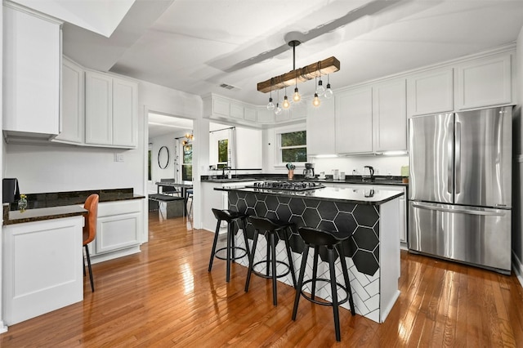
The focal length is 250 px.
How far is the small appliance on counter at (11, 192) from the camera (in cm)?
214.5
